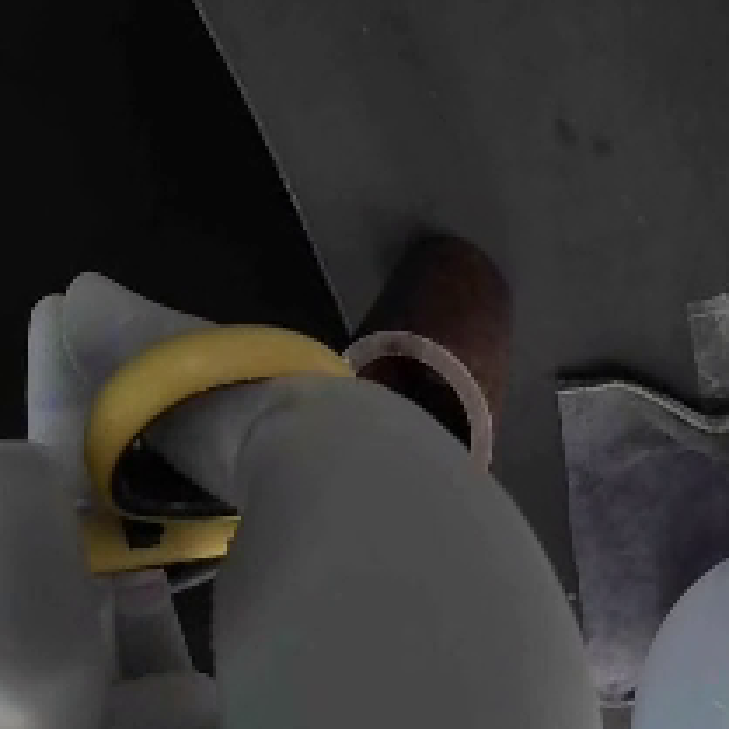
[request] Has the point at <462, 315> got more than 20 centimetres of space between it and the camera? Write 1 for yes and 0 for no.
[reply] 1
[request] how far is it the point at <608, 556> to the point at <284, 5>
Round it. Write numbers in words.
[reply] thirty-eight centimetres
[request] Tell me how far into the scene the point at <619, 266> sits, measured from the camera. Round it. Write numbers in words.
[reply] twenty-seven centimetres
[request] Let me know the depth of the point at <626, 549>. Round it. Write numbers in words.
[reply] thirty-three centimetres
